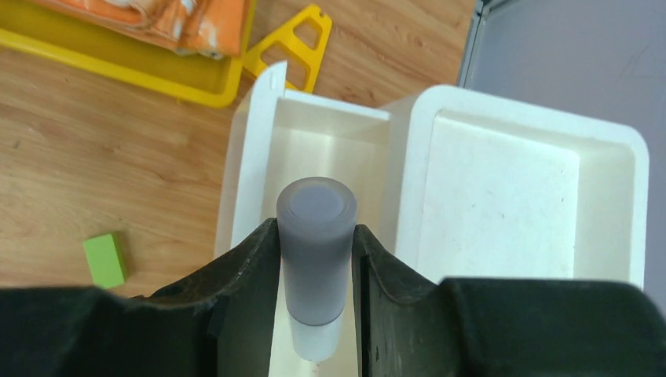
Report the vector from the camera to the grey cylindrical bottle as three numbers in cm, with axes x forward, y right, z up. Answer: 13.1, -0.6, -0.5
